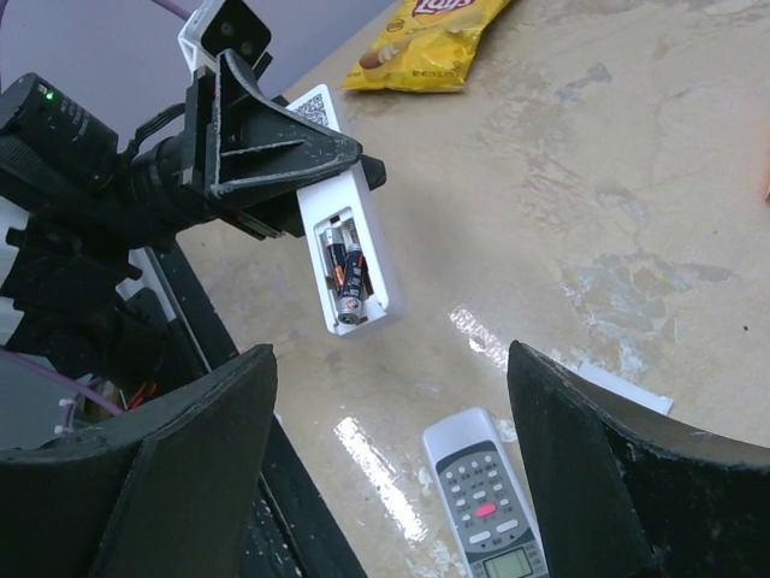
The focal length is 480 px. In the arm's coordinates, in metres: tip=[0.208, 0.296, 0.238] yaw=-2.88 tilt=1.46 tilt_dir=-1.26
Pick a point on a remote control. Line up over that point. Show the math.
Remote control: pixel (483, 494)
Where the gripper would land: (502, 483)
Error right in the picture: about -0.013 m
Error up in the picture: about -0.006 m
Picture right, in the arm's axes = (cos(yaw), sin(yaw)) = (cos(-2.88), sin(-2.88)) = (-0.966, -0.259)
Picture up, in the arm's axes = (-sin(yaw), cos(yaw)) = (0.259, -0.966)
Move = error right * picture right + error up * picture up = -0.013 * (-0.966, -0.259) + (-0.006) * (0.259, -0.966) = (0.011, 0.009) m
Goal = tip + move = (0.208, 0.296) + (0.011, 0.009) = (0.219, 0.305) m
Distance to move = sqrt(0.011^2 + 0.009^2) = 0.014 m
Lined up before the move (within 0.02 m)? 0.014 < 0.02, so yes
